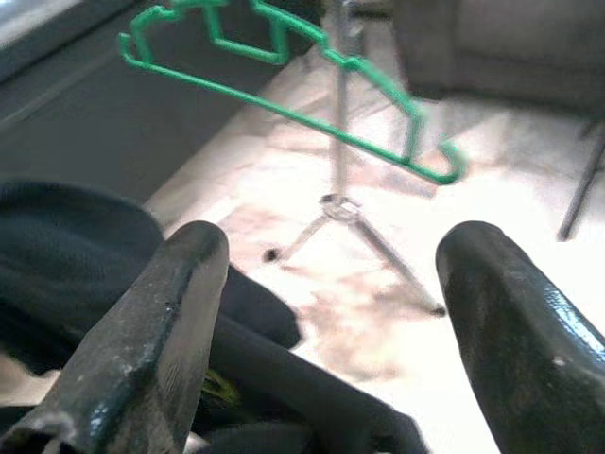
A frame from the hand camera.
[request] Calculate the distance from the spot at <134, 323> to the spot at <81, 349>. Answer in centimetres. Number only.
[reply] 0.9
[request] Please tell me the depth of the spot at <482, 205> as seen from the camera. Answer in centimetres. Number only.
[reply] 98.4
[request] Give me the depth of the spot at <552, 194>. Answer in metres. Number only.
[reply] 0.970
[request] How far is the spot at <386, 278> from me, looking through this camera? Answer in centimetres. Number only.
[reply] 90.2
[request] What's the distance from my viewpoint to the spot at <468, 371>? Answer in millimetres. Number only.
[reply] 84
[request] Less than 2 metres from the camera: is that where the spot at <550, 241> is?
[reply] Yes.
